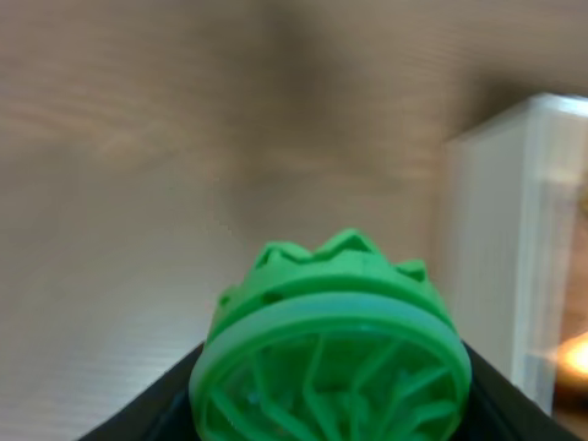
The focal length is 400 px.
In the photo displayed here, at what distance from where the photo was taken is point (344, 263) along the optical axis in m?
0.072

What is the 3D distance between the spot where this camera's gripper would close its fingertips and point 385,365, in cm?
2.8

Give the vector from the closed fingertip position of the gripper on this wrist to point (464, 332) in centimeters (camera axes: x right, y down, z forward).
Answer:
(9.9, 3.5, 14.1)

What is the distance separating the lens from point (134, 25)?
278 millimetres

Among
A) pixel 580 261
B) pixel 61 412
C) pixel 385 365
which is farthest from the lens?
pixel 580 261

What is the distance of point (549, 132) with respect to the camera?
0.208 m

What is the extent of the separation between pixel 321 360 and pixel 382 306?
1.4 centimetres

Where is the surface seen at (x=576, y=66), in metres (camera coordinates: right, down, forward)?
(0.245, -0.133, 0.324)

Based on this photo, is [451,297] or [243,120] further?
[243,120]

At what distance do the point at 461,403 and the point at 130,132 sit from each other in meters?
0.260

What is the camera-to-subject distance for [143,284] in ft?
0.870

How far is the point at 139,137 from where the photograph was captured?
10.72 inches

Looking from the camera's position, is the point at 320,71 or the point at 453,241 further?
the point at 320,71

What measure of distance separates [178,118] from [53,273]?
0.415 ft

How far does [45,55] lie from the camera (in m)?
0.269

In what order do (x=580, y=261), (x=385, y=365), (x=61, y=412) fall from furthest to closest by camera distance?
1. (x=580, y=261)
2. (x=61, y=412)
3. (x=385, y=365)

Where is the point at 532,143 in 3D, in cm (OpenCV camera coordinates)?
(12.5, -4.0, 19.8)

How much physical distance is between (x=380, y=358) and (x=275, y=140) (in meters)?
0.233

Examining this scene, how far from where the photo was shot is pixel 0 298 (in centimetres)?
25.4

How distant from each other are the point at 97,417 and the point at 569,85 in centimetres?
43.5

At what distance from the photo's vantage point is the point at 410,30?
30.5cm

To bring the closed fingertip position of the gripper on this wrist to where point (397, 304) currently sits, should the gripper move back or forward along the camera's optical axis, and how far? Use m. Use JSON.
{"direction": "back", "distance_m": 0.027}

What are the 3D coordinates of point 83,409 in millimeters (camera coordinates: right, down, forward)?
(-129, 117, 254)

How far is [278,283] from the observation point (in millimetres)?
69

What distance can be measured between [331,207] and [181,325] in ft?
0.421

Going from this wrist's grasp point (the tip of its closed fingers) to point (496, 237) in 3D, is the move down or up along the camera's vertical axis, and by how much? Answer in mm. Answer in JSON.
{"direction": "up", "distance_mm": 25}
